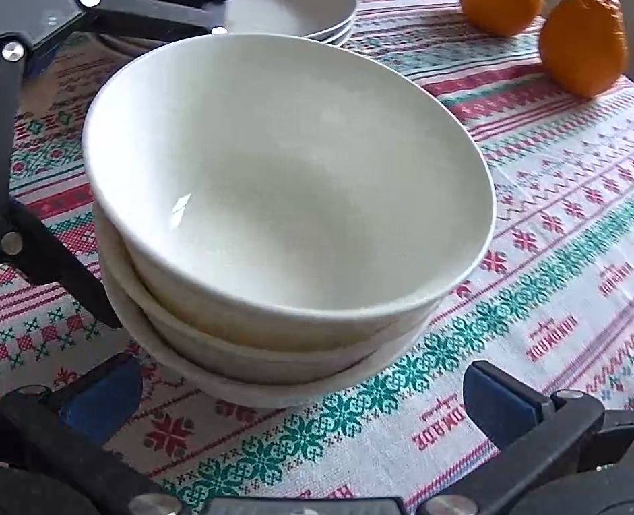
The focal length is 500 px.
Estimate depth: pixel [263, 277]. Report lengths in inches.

5.7

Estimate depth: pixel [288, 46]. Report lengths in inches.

5.9

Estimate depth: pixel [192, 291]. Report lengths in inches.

3.8

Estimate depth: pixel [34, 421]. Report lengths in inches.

3.1

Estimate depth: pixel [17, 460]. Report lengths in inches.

3.3

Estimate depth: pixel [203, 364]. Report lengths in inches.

4.8

